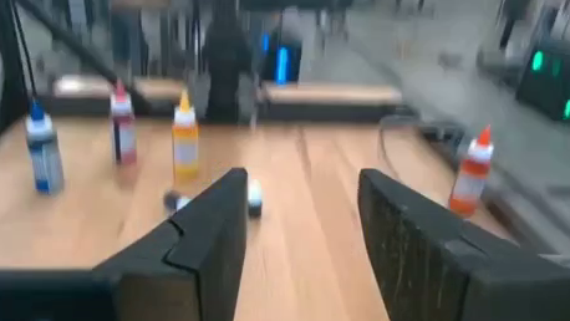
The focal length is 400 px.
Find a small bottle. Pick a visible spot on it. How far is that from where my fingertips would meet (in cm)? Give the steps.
Where the fingertips would meet: pixel (308, 192), depth ≈ 10.9 cm
Small bottle: pixel (42, 138), depth ≈ 48.5 cm
Forward = object depth − fingertip depth = 48.5 − 10.9 = 37.6 cm
Right of the fingertips ≈ -28.5 cm
Down from the fingertips ≈ -0.1 cm
Total distance = √(forward² + right² + down²) = √(37.6² + (-28.5)² + (-0.1)²) = 47.2 cm
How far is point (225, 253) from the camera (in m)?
0.07
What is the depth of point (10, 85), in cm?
64.9
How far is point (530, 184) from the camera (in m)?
2.13
